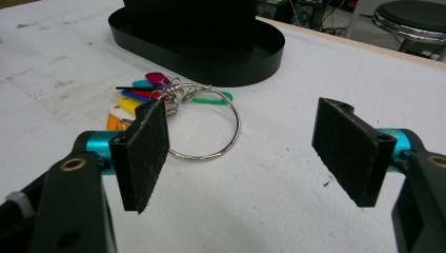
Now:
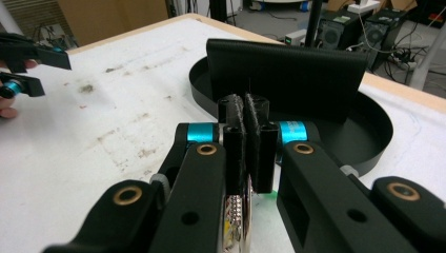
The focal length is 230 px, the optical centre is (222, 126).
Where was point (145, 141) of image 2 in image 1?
[62, 76]
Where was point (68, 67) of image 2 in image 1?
out of view
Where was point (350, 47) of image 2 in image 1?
hidden
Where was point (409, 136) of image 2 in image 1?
[303, 55]
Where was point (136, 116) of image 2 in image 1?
[53, 59]
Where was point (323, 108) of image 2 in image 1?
[232, 36]
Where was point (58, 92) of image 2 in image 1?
out of view
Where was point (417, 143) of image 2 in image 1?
[308, 59]
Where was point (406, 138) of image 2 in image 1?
[301, 56]
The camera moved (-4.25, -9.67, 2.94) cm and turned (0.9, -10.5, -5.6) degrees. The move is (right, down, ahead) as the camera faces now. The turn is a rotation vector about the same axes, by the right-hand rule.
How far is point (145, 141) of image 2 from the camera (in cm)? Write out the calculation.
Match in image 1: (62, 76)
Lens distortion: small
With the camera's turn undone = (62, 76) rotated by (-0.9, 10.5, 5.6) degrees = (123, 73)
Shift in y = 73 − 141 = -68 px
Pixels from centre = 73 − 126 = -53 px
Depth = (focal length × move down − pixels from centre × move ahead) ÷ shift = (230 × (-9.67) − (-53) × 2.94) ÷ (-68) = (-2224.1 − (-155.82)) ÷ (-68) = -2068.28 ÷ (-68) = 30.4 cm
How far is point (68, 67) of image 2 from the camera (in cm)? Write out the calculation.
Match in image 1: out of view, so can't triangulate
Depth by eye ≈ 31.4 cm
